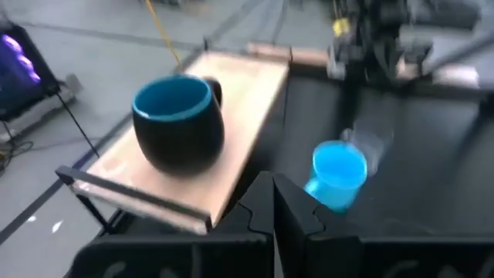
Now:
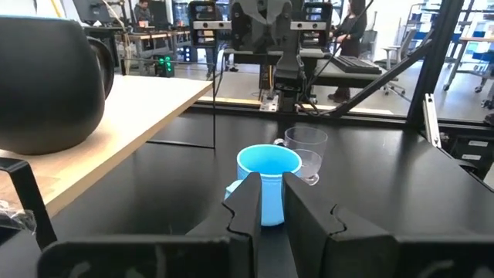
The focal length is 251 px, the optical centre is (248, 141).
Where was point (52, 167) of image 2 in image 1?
[201, 186]
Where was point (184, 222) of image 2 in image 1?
hidden
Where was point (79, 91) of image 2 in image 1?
[215, 136]
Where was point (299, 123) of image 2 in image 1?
[367, 93]
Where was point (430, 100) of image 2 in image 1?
out of view
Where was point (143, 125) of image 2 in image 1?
[245, 137]
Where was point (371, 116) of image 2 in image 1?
[448, 89]
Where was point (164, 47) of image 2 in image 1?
out of view
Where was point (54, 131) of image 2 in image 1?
[200, 163]
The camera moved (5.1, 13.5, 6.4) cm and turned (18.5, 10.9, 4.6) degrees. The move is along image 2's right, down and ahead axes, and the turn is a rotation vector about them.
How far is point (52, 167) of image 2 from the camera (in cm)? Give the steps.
Same point in image 1: (201, 186)
Lens distortion: small
Corrected for the turn = (201, 186) rotated by (-18.5, -10.9, -4.6) degrees = (147, 291)
Shift in y = 291 - 167 = 124 px
Pixels from centre = 291 - 141 = 150 px
Depth = (focal length * move down - pixels from centre * move ahead) / shift = (251 * 13.5 - 150 * 6.4) / 124 = (3388.5 - 960) / 124 = 2428.5 / 124 = 19.6 cm
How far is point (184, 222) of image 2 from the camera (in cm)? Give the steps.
Same point in image 1: hidden, so can't triangulate
Depth: about 35.2 cm
